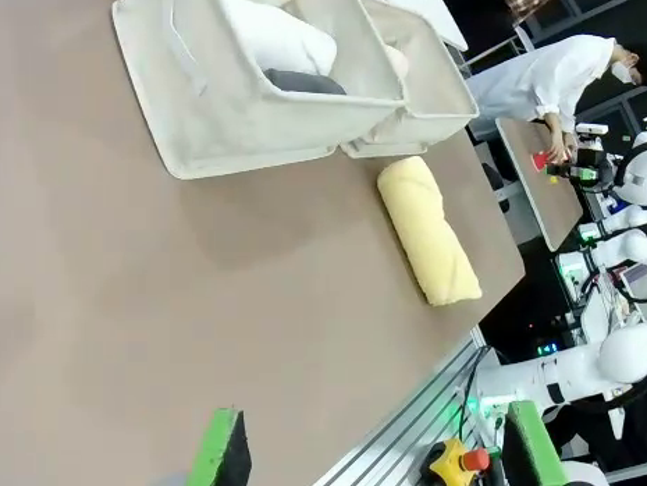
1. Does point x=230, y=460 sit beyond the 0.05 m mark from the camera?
Yes
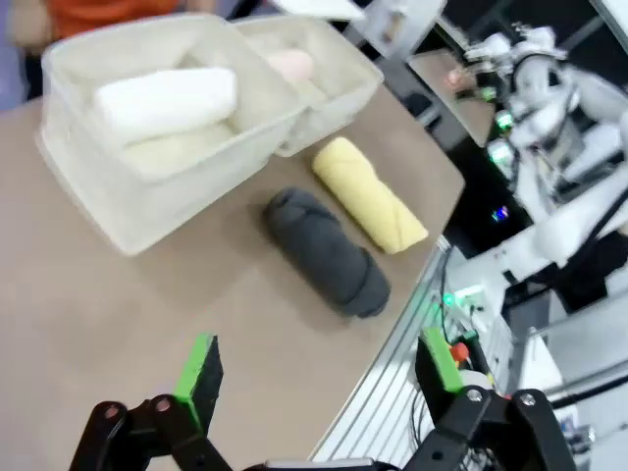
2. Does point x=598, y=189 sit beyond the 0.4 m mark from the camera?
Yes
